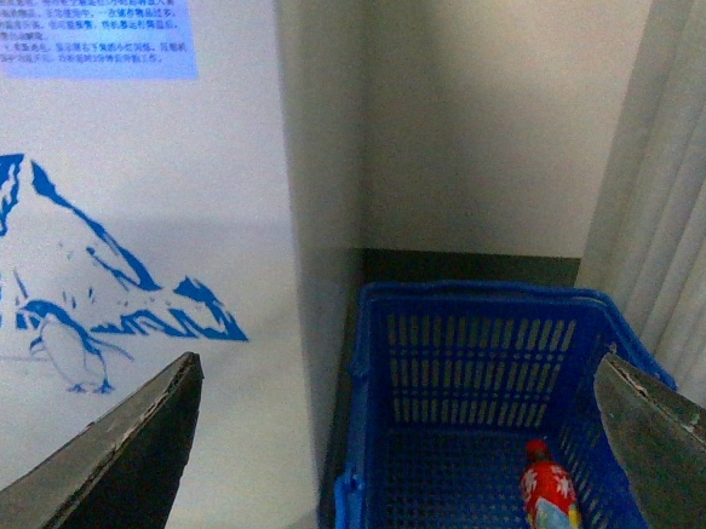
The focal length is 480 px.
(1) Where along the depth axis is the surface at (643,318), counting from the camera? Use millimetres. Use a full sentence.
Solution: The surface at (643,318) has a depth from the camera of 671 mm.
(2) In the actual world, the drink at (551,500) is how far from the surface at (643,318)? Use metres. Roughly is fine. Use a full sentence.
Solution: The estimated distance from the surface at (643,318) to the drink at (551,500) is 0.28 m.
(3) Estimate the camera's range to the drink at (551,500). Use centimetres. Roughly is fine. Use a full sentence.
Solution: The camera is separated from the drink at (551,500) by 60 cm.
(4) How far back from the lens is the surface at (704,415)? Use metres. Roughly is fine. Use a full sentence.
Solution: Seen from the camera, the surface at (704,415) lies at a depth of 0.08 m.
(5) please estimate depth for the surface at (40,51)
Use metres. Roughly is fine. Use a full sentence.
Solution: In camera coordinates, the surface at (40,51) has a depth of 0.25 m.
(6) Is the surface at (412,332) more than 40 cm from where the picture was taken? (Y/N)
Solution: Y
